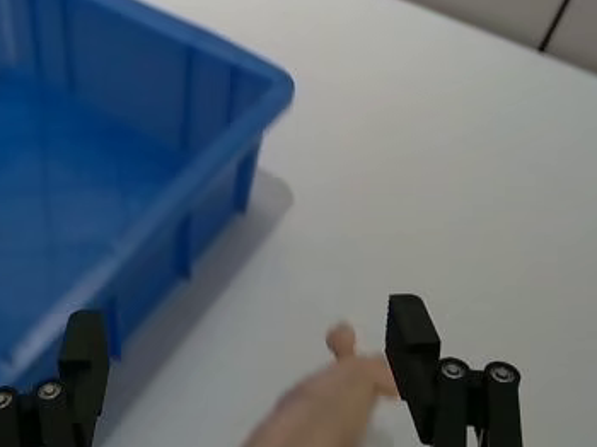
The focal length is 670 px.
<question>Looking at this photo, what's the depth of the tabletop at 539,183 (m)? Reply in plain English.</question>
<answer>Estimated at 0.377 m.</answer>
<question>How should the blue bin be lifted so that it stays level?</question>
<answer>By opposite sides of its rim</answer>
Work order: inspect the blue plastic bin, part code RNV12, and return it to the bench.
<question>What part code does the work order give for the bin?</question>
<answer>The part code given for the bin is RNV12.</answer>
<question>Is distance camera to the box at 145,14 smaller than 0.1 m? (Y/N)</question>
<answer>N</answer>
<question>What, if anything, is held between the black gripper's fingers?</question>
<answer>Nothing is firmly gripped</answer>
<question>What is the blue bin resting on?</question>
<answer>A white surface</answer>
